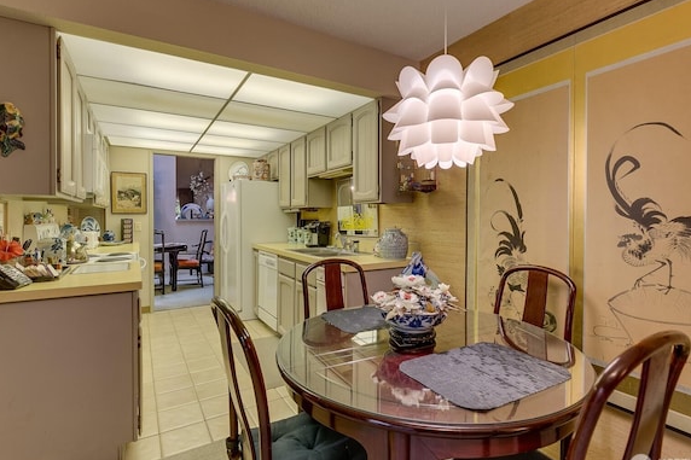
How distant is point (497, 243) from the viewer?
7.06 feet

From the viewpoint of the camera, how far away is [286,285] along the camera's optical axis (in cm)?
345

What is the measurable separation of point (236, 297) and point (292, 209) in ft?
4.39

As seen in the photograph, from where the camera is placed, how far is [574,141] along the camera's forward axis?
1721 mm

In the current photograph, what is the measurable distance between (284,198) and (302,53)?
2.36 meters

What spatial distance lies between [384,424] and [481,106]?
1064 millimetres

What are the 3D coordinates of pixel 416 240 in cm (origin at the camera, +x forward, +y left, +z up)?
(287, -60, -9)

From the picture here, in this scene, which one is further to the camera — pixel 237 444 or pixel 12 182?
pixel 12 182

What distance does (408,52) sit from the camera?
102 inches

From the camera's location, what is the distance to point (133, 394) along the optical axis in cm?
180

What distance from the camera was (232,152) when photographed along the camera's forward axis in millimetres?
4887

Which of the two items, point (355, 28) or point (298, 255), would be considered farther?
point (298, 255)

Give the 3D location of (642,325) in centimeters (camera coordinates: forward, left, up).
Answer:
(147, -130, -42)

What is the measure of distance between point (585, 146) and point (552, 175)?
0.69ft

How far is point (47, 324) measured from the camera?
1.61 metres

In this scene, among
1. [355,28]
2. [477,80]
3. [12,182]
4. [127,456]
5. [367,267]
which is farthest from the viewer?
[367,267]

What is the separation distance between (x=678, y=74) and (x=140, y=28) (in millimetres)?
2475

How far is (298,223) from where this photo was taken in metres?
4.72

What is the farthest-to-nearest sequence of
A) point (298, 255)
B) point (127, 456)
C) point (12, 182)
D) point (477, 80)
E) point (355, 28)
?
point (298, 255)
point (355, 28)
point (127, 456)
point (12, 182)
point (477, 80)

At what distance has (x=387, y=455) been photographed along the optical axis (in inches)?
35.4

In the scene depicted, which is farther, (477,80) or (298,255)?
(298,255)

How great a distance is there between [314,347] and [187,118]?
279cm

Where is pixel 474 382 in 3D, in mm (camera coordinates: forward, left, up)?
(1007, -379, -447)
